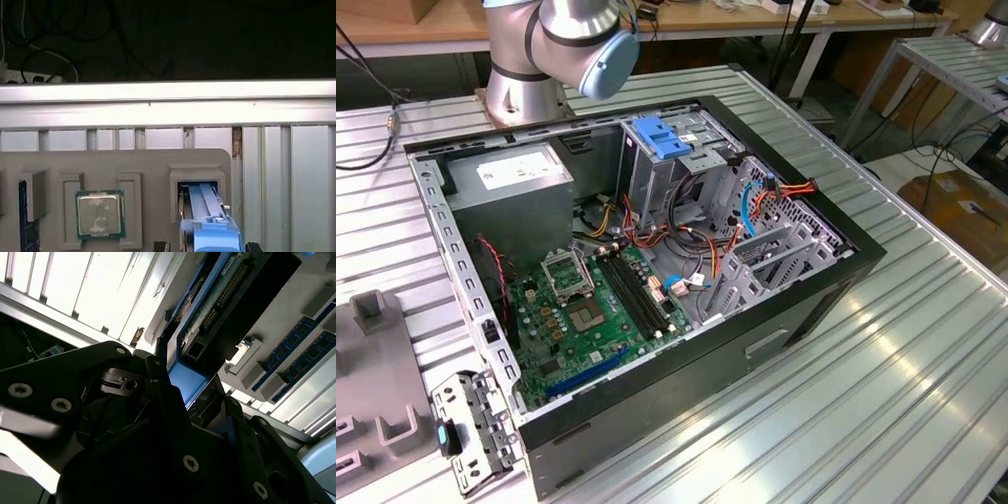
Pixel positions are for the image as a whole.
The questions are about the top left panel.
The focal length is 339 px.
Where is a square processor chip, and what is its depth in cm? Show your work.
Position in the image: (99, 214)
Endpoints: (75, 216), (123, 213)
Size in the image = sqrt((123 - 75)^2 + (216 - 213)^2) = 48 px
True size ≈ 3.6 cm
Distance = focal length * true size / size in the image = 339 * 3.6 / 48 = 25.4 cm
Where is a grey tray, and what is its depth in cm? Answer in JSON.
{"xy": [138, 163], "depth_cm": 26.7}
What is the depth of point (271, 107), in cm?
27.6
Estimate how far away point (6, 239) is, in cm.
26.6
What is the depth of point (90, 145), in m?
0.28
